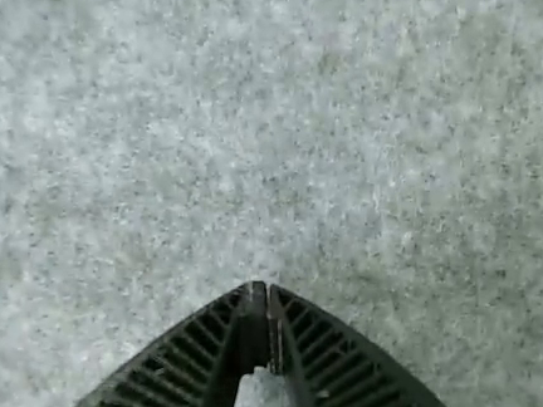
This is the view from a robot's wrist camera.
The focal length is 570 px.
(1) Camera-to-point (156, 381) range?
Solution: 0.10 meters
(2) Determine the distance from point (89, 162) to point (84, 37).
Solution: 0.03 meters
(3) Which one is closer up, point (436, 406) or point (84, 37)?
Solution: Point (436, 406)
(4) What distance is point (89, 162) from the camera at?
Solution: 0.14 meters
